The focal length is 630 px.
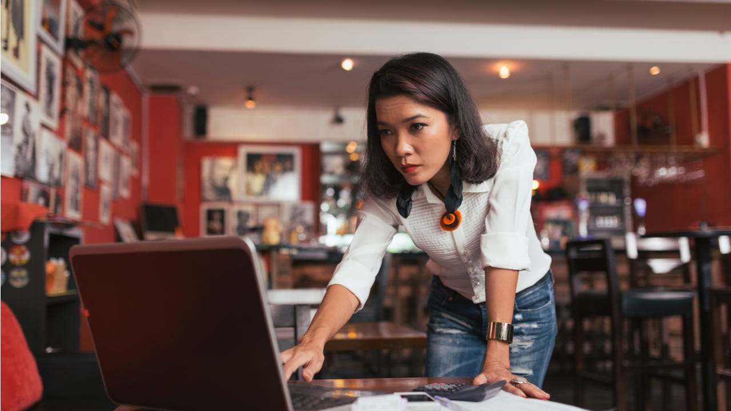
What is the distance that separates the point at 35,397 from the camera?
6.43 ft

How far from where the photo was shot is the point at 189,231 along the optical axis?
867 centimetres

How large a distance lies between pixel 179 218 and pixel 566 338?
457 centimetres

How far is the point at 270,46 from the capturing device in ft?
19.5

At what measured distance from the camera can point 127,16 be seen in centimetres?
391

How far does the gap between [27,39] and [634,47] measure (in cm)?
550

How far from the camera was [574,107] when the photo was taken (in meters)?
8.54

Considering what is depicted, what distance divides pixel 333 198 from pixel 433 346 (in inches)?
288

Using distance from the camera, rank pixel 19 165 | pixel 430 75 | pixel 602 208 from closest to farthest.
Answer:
pixel 430 75, pixel 19 165, pixel 602 208

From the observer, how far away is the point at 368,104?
1.30 meters

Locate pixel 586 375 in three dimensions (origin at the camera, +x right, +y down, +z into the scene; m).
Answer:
(1.12, 0.86, 3.19)

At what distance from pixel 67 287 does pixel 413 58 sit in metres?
2.51

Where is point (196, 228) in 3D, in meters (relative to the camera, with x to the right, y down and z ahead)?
(-2.32, 0.32, 8.70)

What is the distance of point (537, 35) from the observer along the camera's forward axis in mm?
6203

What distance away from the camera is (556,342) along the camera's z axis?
5402mm

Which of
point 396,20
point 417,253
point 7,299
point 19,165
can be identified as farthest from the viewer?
point 396,20

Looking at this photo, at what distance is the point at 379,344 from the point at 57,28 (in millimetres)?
2969

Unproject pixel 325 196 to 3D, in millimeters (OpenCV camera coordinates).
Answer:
(-548, -122, 8742)

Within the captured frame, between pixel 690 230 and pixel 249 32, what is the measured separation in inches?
170

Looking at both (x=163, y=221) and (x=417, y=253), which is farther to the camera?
(x=163, y=221)

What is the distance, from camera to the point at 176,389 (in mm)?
770

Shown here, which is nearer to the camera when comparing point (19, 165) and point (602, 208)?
point (19, 165)

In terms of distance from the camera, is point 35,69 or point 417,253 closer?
point 35,69
